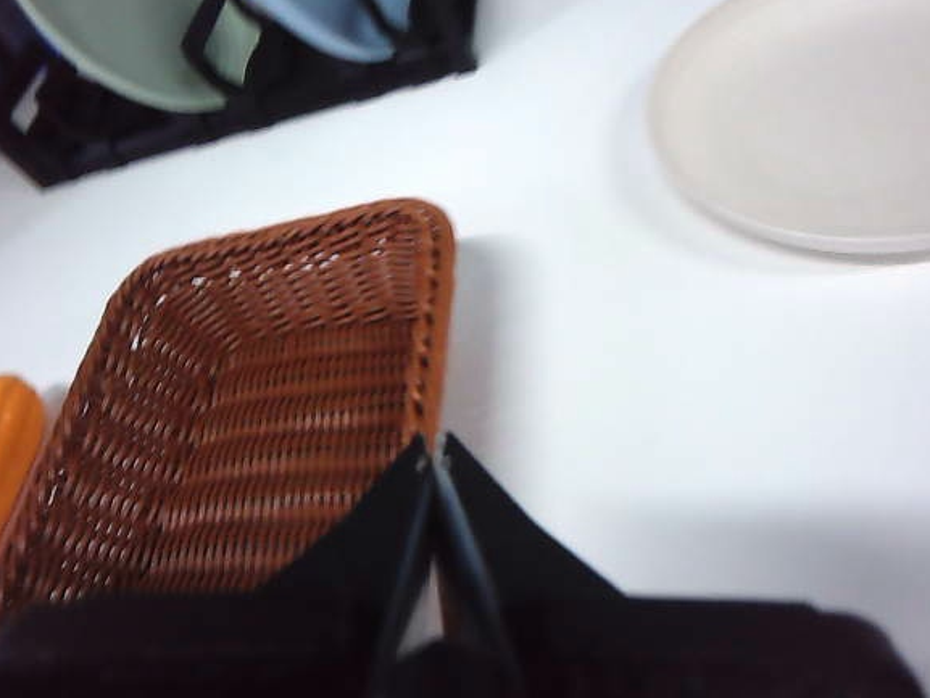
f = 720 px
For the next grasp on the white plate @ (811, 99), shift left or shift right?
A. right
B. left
A. right
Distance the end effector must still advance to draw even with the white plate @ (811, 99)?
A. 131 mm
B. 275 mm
B. 275 mm
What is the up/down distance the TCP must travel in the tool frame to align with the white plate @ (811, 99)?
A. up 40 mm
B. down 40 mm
A. up 40 mm
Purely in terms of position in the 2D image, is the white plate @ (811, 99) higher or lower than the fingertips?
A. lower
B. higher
B. higher
